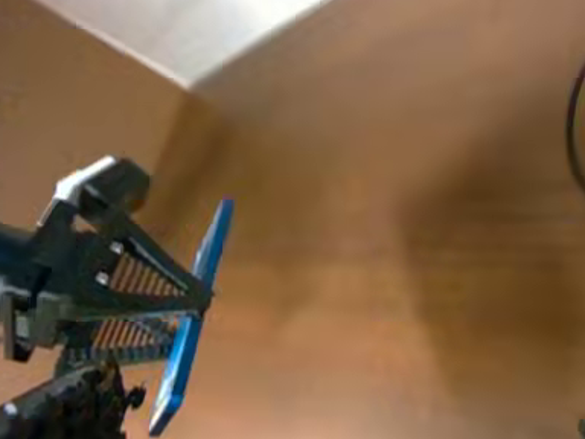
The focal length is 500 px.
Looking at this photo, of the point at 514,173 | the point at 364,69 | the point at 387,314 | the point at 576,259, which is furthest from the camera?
the point at 364,69

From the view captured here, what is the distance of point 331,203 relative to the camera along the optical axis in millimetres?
512

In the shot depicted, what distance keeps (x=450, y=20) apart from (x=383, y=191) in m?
0.19

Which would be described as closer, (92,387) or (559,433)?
(92,387)

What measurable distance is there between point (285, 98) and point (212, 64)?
0.35m

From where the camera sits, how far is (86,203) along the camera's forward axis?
1.117 ft

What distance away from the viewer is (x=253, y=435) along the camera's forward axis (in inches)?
18.13

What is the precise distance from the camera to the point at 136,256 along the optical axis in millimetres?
306

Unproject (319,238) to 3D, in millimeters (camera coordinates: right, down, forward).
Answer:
(29, 19, 505)

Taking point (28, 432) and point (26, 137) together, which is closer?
point (28, 432)

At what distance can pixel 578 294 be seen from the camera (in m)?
0.27

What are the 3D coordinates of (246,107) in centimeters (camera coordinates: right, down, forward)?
(-7.2, -18.2, 81.7)

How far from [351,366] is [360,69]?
13.79 inches

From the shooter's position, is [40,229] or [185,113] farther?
[185,113]

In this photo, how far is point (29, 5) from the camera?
989mm

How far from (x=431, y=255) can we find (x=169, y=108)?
0.85m

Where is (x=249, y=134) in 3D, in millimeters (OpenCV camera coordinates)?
(-62, -128, 761)

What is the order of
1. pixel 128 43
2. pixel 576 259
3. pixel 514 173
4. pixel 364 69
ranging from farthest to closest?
pixel 128 43
pixel 364 69
pixel 514 173
pixel 576 259

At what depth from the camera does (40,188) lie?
3.150 ft

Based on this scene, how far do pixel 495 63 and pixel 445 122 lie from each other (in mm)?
66

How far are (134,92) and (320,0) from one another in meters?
0.49

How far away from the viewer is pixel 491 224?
34.0cm

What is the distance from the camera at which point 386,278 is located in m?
0.40
